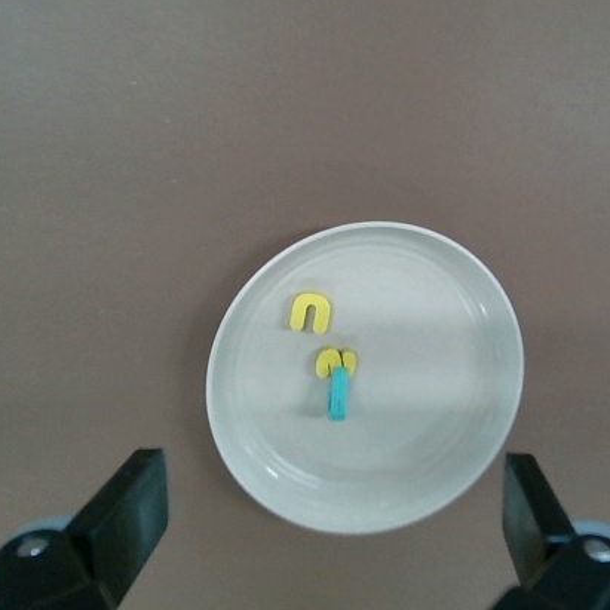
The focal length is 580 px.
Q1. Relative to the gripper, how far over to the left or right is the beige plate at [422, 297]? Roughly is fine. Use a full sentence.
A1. The lateral move that lines the hand up with the beige plate at [422, 297] is 41 millimeters to the right.

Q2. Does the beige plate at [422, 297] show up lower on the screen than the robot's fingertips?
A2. No.

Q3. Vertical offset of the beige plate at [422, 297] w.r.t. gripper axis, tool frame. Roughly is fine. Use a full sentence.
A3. In the gripper's frame, the beige plate at [422, 297] sits relative to its pointing line, up or down, at 9 millimeters up.

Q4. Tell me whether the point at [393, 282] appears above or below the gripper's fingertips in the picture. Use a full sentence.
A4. The point at [393, 282] appears above the gripper's fingertips in the picture.

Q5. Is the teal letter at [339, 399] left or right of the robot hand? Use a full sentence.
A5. In the photo, the teal letter at [339, 399] is found to the left of the gripper.

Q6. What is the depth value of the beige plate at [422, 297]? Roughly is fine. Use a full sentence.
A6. The range from the camera to the beige plate at [422, 297] is 369 millimeters.

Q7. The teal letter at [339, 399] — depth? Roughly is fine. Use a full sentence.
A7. The teal letter at [339, 399] lies at roughly 350 millimeters from the camera.

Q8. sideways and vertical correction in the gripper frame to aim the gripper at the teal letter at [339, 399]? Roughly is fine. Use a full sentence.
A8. To line the gripper up with the teal letter at [339, 399] in its own frame, it should move 11 millimeters to the left and 49 millimeters down.

